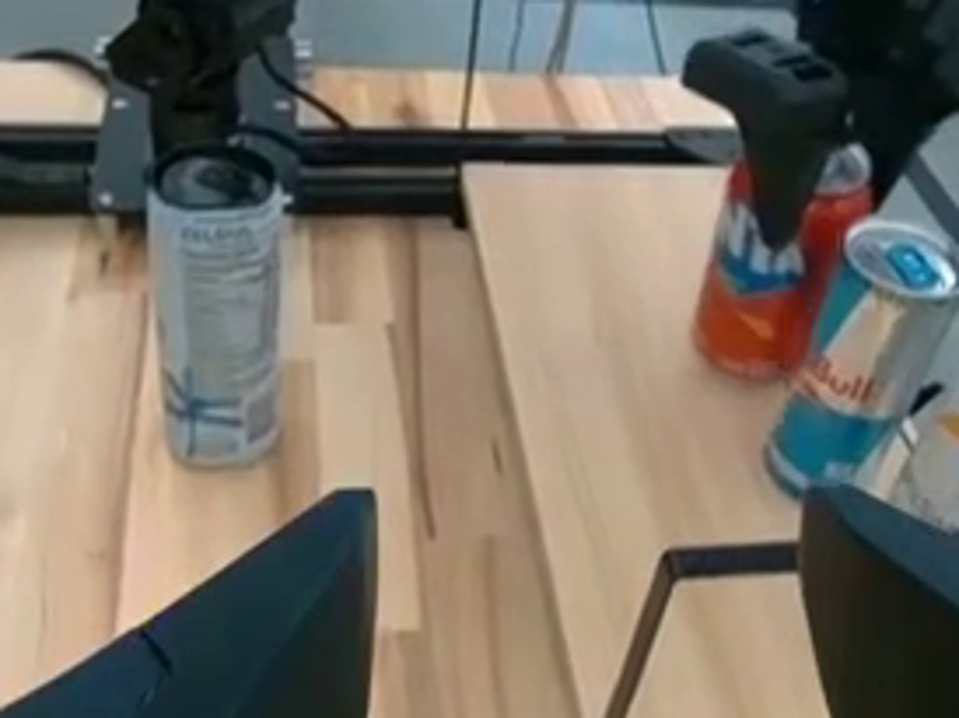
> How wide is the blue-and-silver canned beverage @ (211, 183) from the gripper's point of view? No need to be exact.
2 inches
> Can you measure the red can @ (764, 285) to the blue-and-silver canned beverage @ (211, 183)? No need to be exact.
10 inches
